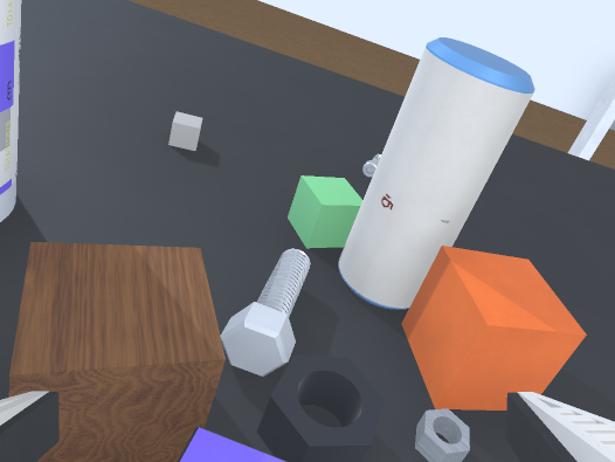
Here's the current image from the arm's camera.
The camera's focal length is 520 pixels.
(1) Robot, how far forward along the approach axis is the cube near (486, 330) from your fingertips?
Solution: Roughly 9.5 cm
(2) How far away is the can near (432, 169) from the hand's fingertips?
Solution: Roughly 14.6 cm
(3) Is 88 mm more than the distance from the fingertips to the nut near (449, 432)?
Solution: No
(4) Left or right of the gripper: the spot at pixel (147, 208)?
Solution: Left
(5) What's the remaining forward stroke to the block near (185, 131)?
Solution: Roughly 23.9 cm
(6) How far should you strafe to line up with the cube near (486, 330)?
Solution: Right by 6.9 cm
